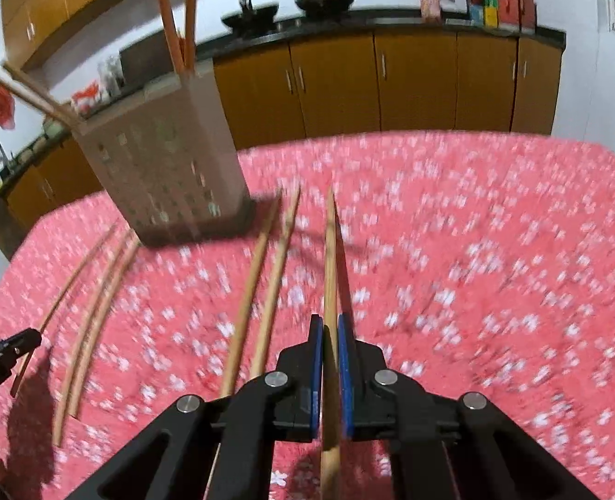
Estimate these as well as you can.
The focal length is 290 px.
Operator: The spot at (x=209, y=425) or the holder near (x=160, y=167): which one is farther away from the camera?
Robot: The holder near (x=160, y=167)
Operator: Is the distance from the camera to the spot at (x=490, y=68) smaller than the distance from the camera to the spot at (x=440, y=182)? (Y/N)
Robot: N
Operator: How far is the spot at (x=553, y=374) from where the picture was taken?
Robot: 110 mm
